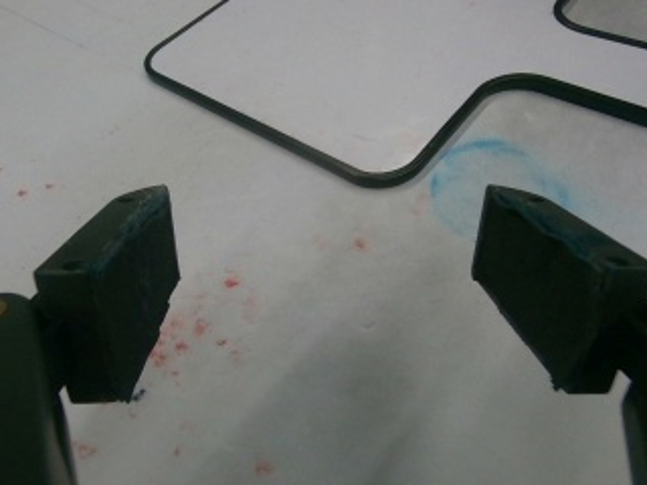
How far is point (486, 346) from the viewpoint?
0.420 feet

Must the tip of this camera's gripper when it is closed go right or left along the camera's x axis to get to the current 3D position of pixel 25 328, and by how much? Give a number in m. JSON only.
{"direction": "left", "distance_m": 0.046}

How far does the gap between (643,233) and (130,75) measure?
0.766ft

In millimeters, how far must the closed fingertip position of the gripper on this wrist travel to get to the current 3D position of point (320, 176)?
65

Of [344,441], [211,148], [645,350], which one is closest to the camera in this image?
[645,350]

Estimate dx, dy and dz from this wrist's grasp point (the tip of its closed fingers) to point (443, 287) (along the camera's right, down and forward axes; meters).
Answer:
(0.038, 0.019, 0.032)

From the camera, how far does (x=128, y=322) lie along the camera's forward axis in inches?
3.20

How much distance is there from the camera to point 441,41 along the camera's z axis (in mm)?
203

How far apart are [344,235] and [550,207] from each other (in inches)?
2.83

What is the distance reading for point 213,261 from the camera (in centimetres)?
15.3

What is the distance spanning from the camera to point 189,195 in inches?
6.79

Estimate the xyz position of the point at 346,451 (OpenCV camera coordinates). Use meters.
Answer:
(0.006, 0.055, 0.116)

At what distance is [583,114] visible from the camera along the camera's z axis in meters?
0.17

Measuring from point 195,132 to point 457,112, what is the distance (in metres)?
0.11

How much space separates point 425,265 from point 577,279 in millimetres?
66

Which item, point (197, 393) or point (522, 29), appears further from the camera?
point (522, 29)

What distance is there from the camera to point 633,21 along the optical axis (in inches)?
7.90

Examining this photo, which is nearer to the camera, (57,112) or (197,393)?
(197,393)

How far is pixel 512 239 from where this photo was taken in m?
0.10

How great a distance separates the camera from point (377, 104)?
185mm

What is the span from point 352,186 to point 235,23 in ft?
0.44

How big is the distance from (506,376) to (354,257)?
5.7 centimetres

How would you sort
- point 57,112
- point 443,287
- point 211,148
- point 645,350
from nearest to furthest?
point 645,350, point 443,287, point 211,148, point 57,112

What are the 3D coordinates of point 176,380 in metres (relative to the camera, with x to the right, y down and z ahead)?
(-0.045, 0.042, 0.131)

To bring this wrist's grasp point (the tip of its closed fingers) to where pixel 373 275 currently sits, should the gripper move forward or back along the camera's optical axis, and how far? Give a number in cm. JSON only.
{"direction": "forward", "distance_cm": 3.7}

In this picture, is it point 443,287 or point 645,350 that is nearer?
point 645,350

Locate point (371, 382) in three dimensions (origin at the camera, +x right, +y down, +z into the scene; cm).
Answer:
(1.3, 4.0, 12.5)
